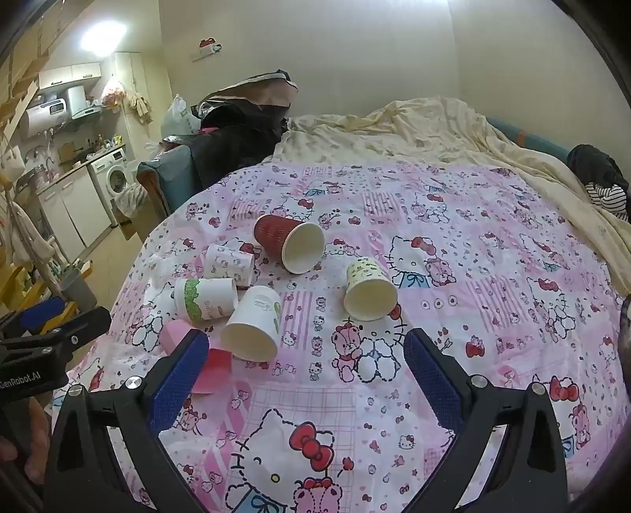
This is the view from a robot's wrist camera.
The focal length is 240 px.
What is the depth value of the spot at (208, 87)? In centimetres, please. Reply in plain English.

Somewhere near 127.0 cm.

How much is the distance from the spot at (168, 149) to the spot at (355, 57)? In centimetres, please. Reply in plain English.

Estimated: 129.2 cm.

Distance from camera to the spot at (426, 297): does it exceed 20 cm?

yes

How far is the spot at (393, 289) from the spot at (208, 87)? In centimetres, please. Reply in plain English.

I'd say 176.9 cm.

